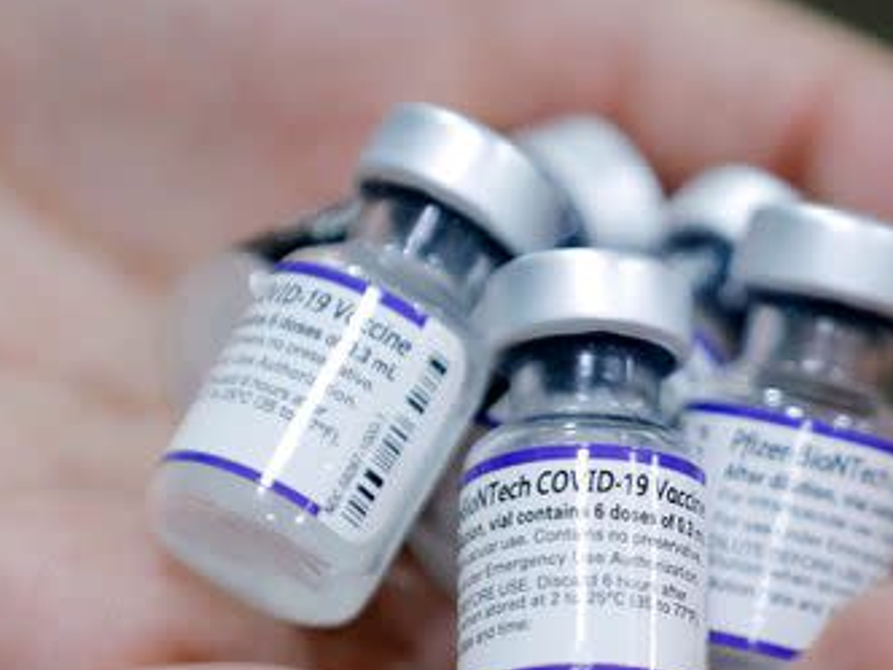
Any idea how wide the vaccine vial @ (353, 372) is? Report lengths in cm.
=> Roughly 1.5 cm.
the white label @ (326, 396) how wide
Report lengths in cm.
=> Roughly 1.7 cm.
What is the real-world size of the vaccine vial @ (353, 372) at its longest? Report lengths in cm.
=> Roughly 3.3 cm.
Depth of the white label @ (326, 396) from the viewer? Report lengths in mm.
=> Roughly 178 mm.
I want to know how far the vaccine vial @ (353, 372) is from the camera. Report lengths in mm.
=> Roughly 179 mm.
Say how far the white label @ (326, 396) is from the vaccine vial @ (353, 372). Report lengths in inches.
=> Roughly 0.1 in.
